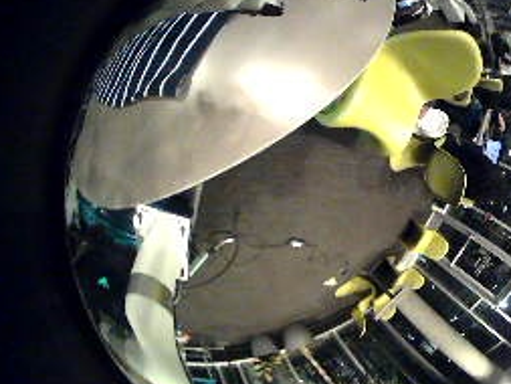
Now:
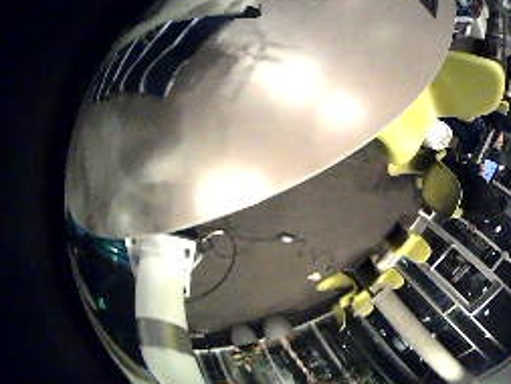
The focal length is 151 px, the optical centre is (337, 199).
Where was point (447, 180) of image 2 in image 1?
[448, 165]
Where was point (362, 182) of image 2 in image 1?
[368, 183]
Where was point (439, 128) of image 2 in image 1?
[433, 115]
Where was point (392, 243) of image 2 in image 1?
[408, 242]
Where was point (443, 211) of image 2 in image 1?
[450, 198]
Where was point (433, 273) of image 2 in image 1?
[454, 269]
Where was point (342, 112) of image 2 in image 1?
[283, 92]
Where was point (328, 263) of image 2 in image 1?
[343, 267]
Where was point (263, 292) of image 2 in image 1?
[280, 300]
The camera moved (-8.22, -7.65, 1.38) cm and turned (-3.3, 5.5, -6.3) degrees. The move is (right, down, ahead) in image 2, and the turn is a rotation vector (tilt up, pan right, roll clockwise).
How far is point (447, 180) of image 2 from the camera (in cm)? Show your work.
Same point in image 1: (448, 165)
Lens distortion: too large to triangulate
Depth by eye ≈ 103.3 cm
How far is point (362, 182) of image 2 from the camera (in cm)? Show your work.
Same point in image 1: (368, 183)
Lens distortion: small
Corrected for the turn = (368, 183) rotated by (3.3, -5.5, 6.3) degrees = (355, 177)
Shift in x = 355 - 362 = -7 px, too small to triangulate
Depth by eye ≈ 145.3 cm
